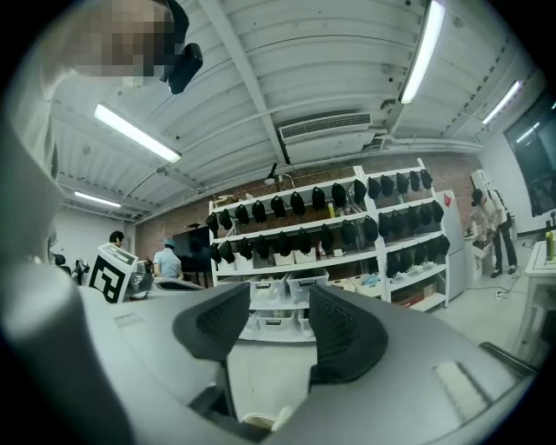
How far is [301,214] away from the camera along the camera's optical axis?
4.641 ft

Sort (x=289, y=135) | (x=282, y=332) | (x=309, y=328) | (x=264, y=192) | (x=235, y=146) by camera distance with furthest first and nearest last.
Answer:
1. (x=264, y=192)
2. (x=235, y=146)
3. (x=289, y=135)
4. (x=282, y=332)
5. (x=309, y=328)

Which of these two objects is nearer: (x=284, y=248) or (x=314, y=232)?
(x=284, y=248)

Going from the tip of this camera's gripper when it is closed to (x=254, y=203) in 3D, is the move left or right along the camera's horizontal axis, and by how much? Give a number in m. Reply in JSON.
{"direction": "left", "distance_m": 0.297}

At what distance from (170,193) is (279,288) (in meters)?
3.453

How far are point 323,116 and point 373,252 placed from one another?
1.855 meters

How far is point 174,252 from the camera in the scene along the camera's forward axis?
2.042m

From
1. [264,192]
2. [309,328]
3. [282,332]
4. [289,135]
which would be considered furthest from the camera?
[264,192]

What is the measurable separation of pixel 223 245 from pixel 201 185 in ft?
6.731

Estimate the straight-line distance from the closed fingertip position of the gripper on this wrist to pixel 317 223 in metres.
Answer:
1.290

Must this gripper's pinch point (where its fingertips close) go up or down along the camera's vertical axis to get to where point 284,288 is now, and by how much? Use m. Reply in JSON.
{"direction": "down", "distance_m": 0.706}

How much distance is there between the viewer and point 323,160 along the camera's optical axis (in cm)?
193.1

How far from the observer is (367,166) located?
190.8 cm

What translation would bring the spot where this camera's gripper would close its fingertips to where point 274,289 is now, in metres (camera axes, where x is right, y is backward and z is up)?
(-0.069, -1.236, -0.704)

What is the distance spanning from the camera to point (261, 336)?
1264 mm

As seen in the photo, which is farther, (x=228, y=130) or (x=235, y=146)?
(x=235, y=146)

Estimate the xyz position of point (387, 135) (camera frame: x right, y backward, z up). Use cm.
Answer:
(163.5, -147.2, 132.6)

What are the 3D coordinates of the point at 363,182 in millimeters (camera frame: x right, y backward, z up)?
(903, -1269, 417)

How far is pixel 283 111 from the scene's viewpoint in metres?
1.402

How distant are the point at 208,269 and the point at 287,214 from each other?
153.4 centimetres

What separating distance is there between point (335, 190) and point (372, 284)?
99.6 cm

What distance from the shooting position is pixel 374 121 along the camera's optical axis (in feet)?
4.977

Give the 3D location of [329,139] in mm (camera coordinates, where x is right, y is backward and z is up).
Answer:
(668, -1572, 1121)

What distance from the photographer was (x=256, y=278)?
1.622 metres

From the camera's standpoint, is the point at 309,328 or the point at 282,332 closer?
the point at 309,328

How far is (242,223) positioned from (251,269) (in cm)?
55.1

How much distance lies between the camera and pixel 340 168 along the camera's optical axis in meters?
2.024
